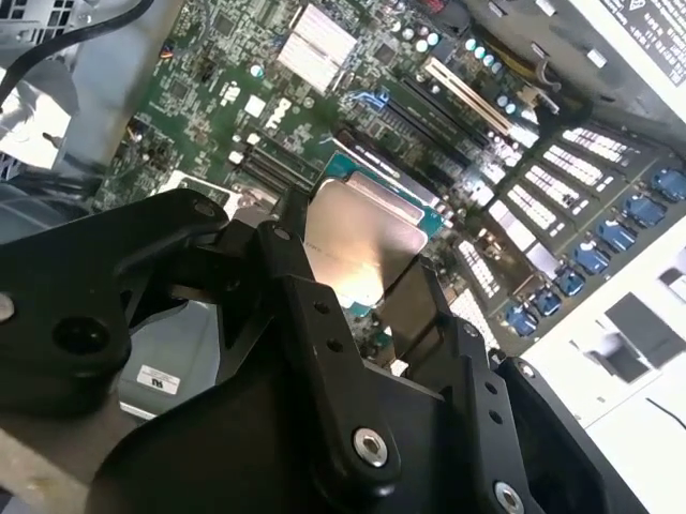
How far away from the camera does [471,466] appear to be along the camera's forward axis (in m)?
0.070

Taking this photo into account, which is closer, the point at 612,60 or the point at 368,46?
the point at 612,60

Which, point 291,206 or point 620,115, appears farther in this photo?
point 620,115

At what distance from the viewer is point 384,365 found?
1.397 feet

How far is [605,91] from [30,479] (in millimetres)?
301

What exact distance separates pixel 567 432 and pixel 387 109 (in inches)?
11.29

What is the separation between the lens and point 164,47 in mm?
295

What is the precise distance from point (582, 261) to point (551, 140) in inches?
4.93

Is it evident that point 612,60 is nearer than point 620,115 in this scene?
Yes

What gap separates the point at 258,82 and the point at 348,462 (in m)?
0.317

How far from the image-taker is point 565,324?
262 mm

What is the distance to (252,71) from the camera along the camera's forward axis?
0.312 m

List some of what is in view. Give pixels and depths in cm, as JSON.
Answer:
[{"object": "chip", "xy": [359, 241], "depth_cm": 14.2}]

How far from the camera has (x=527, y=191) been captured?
34.0 centimetres

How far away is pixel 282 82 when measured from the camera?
323mm

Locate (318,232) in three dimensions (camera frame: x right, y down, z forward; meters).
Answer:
(-0.008, -0.008, 0.142)

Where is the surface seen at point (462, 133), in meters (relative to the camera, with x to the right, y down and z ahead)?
(0.097, -0.099, 0.339)

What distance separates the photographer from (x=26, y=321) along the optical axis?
59 millimetres
